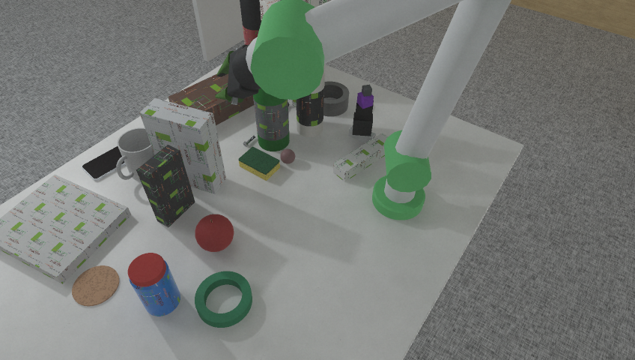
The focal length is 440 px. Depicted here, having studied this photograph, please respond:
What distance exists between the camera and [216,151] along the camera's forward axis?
1.035 m

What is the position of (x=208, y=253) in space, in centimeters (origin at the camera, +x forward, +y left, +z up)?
(97.1, 24.3, -16.4)

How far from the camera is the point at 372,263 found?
96.1 centimetres

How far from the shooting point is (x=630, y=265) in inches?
79.77

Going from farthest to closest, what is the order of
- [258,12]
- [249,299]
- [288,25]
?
1. [258,12]
2. [249,299]
3. [288,25]

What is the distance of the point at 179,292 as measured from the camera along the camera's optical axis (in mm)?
886

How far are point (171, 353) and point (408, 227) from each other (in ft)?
1.885

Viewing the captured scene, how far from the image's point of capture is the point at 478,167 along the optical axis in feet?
3.834

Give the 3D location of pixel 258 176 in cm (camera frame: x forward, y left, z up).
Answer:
(112.8, 15.2, 0.9)

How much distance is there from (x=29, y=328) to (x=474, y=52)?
97.5 centimetres

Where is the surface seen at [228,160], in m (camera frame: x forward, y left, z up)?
(1.172, 0.239, 0.053)

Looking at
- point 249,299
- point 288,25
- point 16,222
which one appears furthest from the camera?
point 16,222

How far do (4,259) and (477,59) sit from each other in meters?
1.054

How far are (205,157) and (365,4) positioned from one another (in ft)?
1.808

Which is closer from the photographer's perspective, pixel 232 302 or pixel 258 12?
pixel 232 302

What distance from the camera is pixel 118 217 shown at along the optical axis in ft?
3.292

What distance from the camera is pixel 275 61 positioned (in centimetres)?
56.5

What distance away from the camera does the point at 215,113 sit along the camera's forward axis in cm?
123.8

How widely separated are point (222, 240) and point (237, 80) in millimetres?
365

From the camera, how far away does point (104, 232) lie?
3.205 ft

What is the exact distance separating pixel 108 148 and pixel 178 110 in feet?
1.149

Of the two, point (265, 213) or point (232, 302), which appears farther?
point (265, 213)
